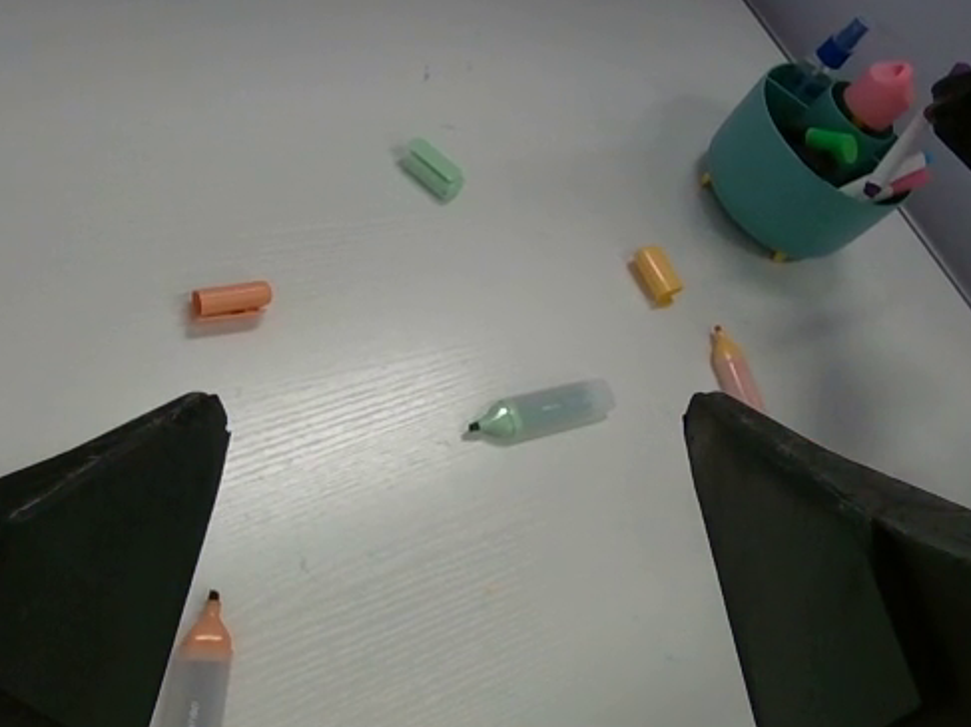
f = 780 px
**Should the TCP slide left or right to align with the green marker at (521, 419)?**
right

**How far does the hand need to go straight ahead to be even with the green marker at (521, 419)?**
It's 0.163 m.

